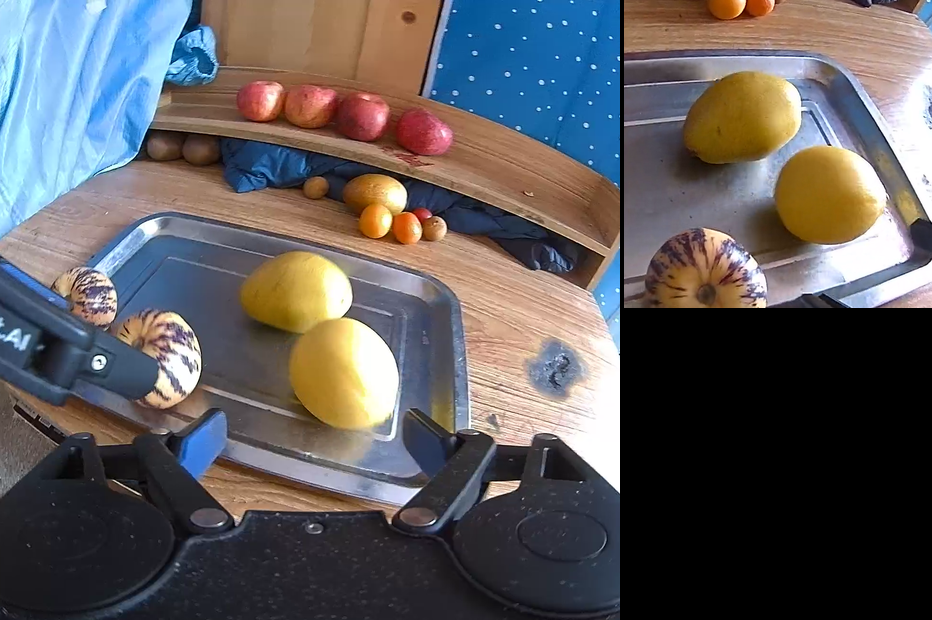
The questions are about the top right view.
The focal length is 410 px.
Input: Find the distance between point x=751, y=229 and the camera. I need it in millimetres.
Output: 236 millimetres.
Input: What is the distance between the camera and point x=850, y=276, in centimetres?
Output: 24.3 centimetres.
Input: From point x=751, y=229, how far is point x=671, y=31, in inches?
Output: 7.1 inches.
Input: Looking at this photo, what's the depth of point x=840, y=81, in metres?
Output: 0.341 metres.
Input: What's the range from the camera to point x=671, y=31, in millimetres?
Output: 317 millimetres.
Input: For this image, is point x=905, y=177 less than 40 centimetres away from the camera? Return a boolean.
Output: True
